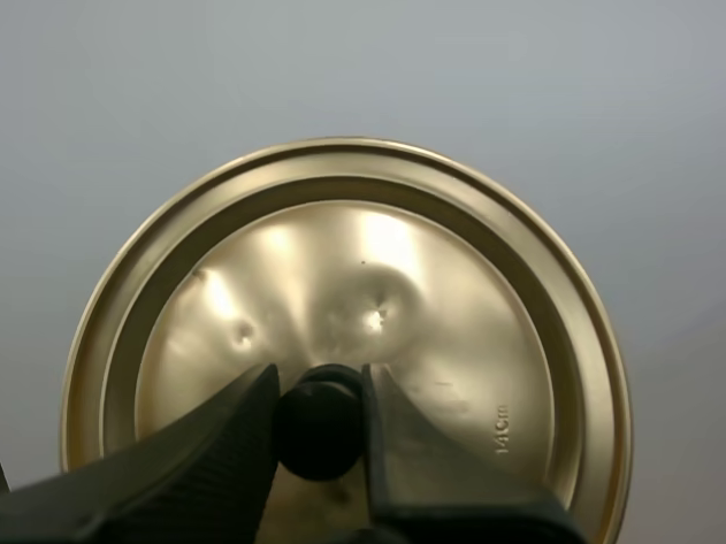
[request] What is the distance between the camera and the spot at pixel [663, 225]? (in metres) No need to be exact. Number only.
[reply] 0.46
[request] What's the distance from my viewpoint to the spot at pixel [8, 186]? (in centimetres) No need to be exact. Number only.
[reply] 45
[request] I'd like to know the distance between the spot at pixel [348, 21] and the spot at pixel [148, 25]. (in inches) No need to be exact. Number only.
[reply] 8
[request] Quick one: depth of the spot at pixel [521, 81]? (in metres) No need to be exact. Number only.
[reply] 0.45
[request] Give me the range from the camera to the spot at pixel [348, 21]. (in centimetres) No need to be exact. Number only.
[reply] 44
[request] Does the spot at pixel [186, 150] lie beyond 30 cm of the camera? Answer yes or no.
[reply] yes
